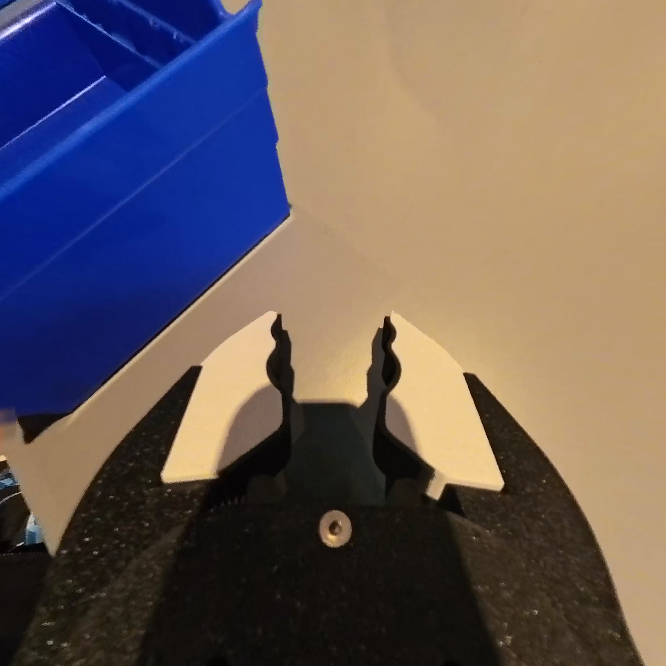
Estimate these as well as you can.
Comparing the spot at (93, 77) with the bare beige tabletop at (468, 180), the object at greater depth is the spot at (93, 77).
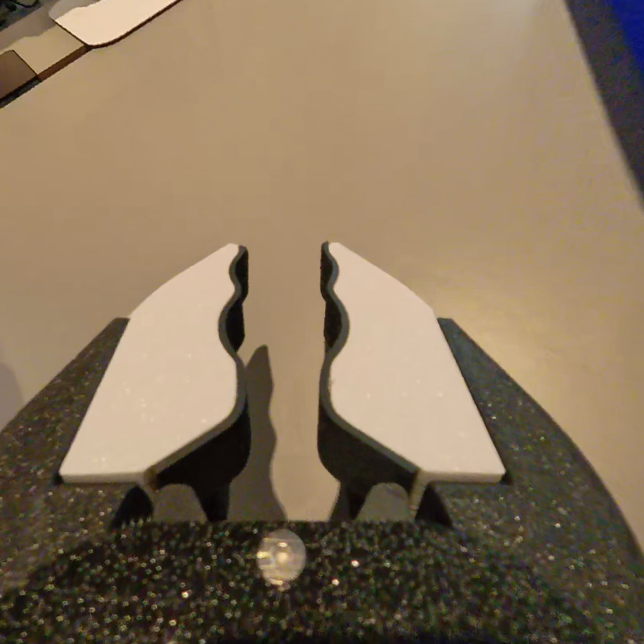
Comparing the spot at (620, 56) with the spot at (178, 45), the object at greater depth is the spot at (178, 45).
